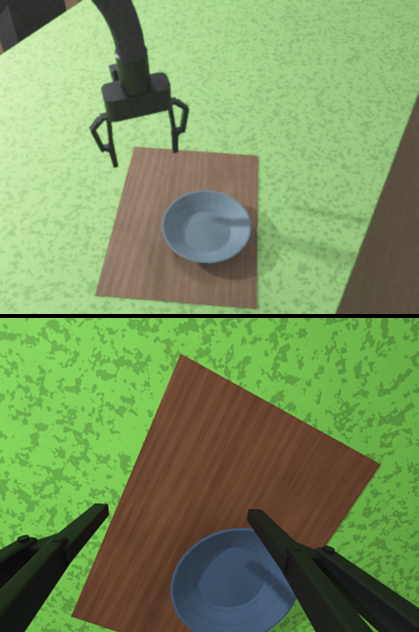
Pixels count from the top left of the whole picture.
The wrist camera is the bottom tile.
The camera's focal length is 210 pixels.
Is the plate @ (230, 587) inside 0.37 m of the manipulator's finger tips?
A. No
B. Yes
B. Yes
